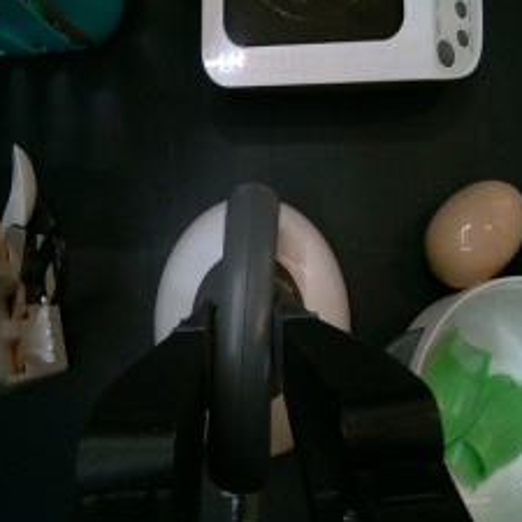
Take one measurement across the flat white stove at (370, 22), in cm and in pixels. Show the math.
Real size ≈ 17.5 cm
Edges: (203, 22), (481, 22)
Apparent size = 481 − 203 = 278 px
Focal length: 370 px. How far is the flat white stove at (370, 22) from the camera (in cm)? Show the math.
Depth = focal length × real size / apparent size = 370 × 17.5 / 278 = 23.3 cm
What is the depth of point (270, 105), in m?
0.258
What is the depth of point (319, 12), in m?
0.228
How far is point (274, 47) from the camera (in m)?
0.227
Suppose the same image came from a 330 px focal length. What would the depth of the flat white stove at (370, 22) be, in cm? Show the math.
Depth = focal length × real size / apparent size = 330 × 17.5 / 278 = 20.8 cm
